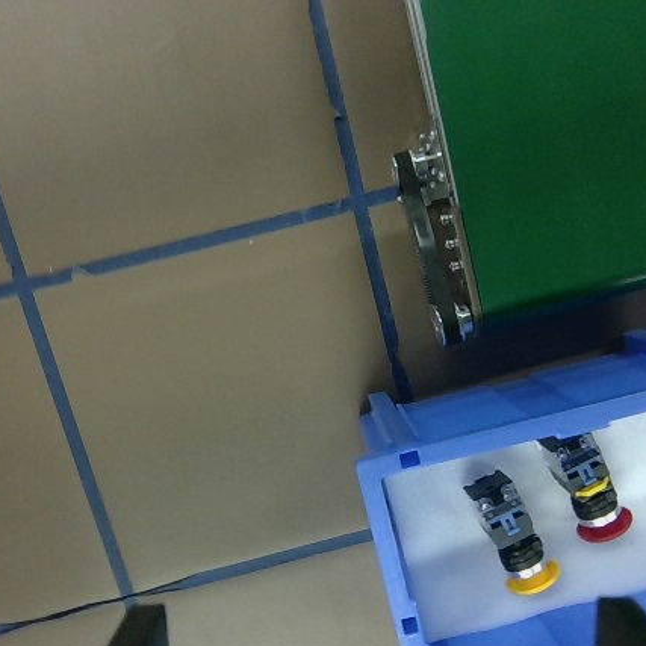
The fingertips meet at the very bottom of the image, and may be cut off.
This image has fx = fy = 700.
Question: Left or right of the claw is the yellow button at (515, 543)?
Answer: right

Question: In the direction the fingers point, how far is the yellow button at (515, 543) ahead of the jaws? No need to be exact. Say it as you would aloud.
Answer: thirty centimetres

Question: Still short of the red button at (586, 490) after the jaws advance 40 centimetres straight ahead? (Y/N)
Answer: N

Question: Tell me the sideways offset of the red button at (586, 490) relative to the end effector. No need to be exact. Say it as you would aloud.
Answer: right sixteen centimetres

